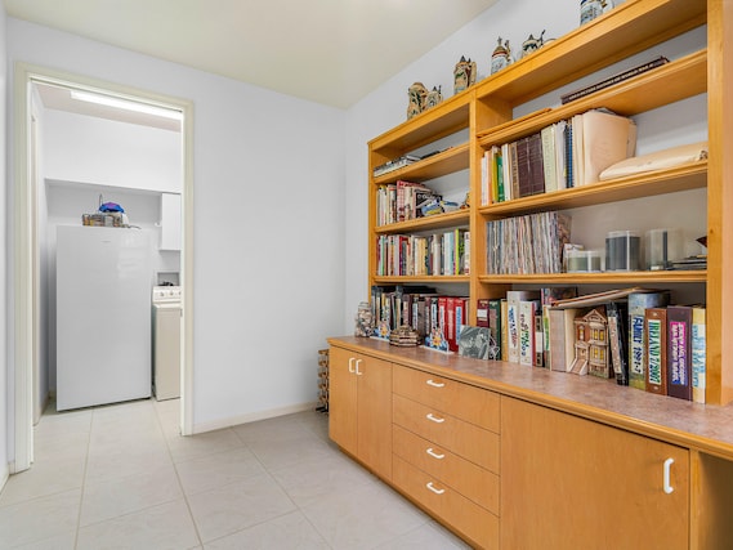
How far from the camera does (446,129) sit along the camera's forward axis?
8.27ft

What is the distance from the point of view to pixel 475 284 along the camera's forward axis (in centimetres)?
203

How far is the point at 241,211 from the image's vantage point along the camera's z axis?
10.4 ft

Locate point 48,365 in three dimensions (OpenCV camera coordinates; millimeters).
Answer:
(-3049, 865, 3919)

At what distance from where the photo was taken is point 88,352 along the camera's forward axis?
3.66 meters

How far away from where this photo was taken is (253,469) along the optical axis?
243 centimetres

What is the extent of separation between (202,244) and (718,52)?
9.80 feet

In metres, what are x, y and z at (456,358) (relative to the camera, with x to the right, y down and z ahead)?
(0.45, 0.42, 1.97)

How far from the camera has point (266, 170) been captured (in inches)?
129

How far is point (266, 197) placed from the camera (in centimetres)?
328

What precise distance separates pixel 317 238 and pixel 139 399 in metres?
2.33

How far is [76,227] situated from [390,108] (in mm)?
2949

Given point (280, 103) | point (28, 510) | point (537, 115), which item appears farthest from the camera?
point (280, 103)

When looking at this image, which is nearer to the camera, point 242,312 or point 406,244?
point 406,244

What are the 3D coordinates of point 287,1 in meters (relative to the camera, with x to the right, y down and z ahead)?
(-0.43, -1.51, 2.21)

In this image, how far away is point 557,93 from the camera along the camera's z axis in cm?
192

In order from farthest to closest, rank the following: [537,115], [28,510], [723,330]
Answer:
[28,510] > [537,115] > [723,330]

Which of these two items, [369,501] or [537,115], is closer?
[537,115]

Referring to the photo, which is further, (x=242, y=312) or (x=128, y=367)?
(x=128, y=367)

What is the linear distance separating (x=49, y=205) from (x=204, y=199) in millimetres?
2350

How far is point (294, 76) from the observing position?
3074mm

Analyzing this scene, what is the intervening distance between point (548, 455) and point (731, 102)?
4.22 feet

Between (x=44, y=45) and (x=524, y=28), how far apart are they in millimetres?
2870
